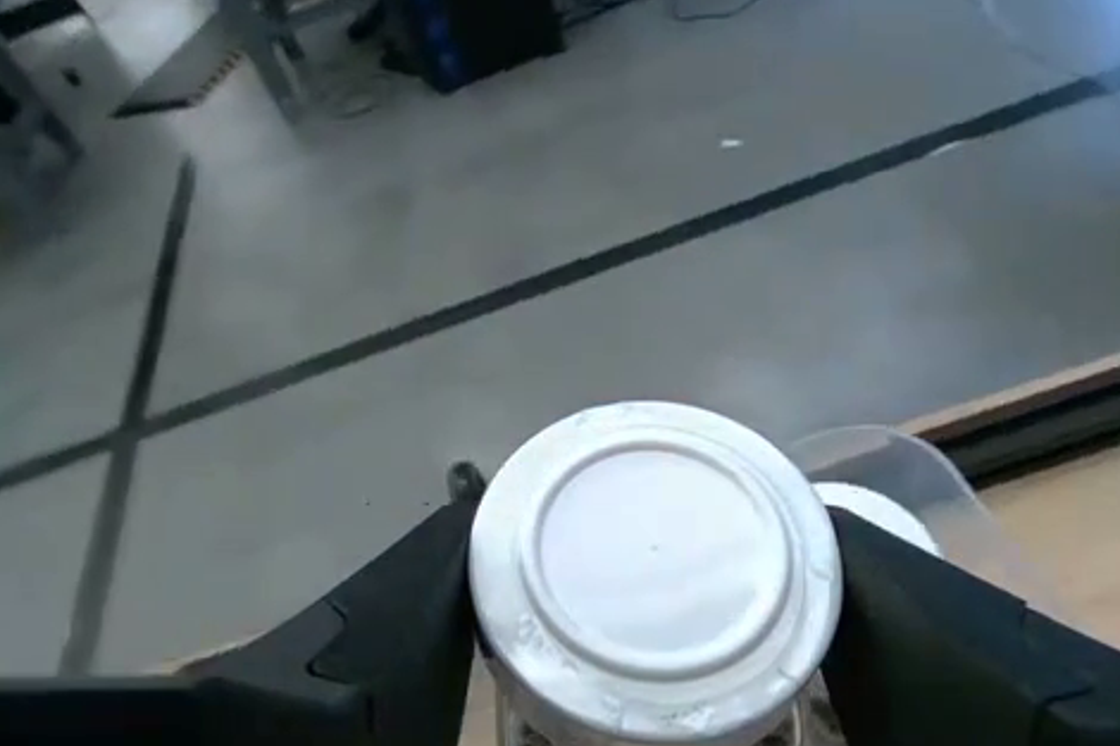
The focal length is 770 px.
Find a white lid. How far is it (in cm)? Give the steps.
Pixel: (656, 556)
Opposite edges: (473, 573), (837, 573)
Span in pixels = 837 - 473 = 364 px
True span ≈ 4.3 cm
Depth = focal length × true span / span in pixels = 770 × 4.3 / 364 = 9.1 cm
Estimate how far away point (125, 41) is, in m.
3.87
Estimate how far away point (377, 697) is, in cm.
6.4
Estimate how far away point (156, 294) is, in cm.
224.7
